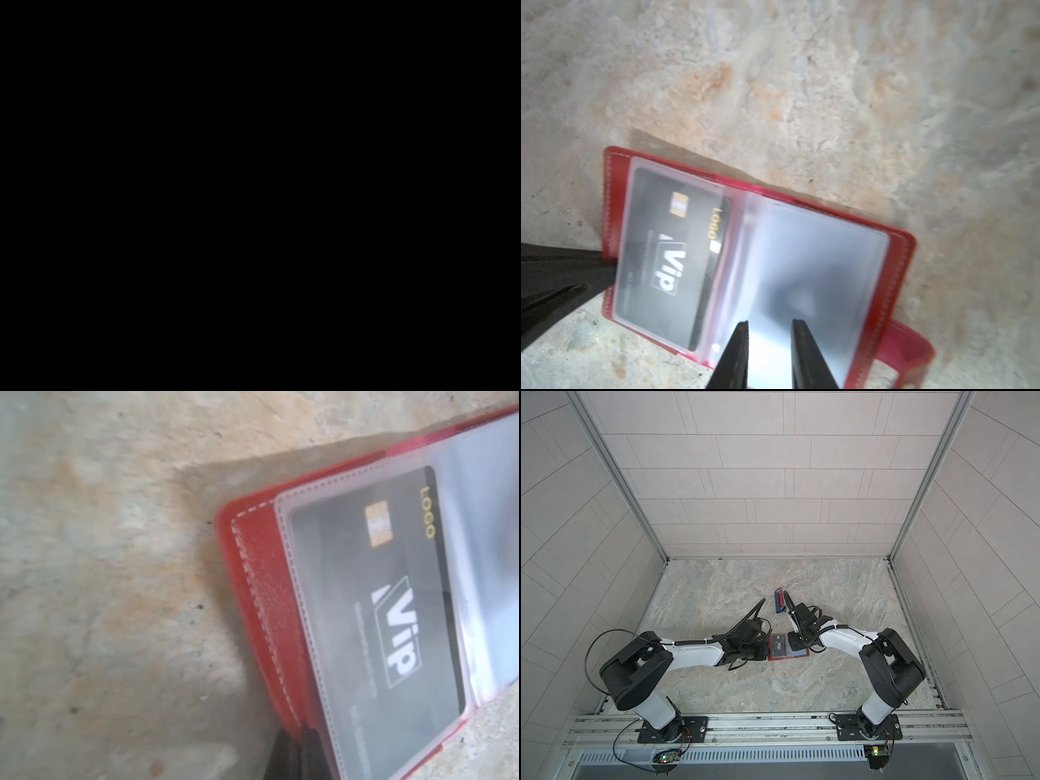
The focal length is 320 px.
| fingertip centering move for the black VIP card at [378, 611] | right by 3 cm, then up by 3 cm |
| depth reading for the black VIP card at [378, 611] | 10 cm |
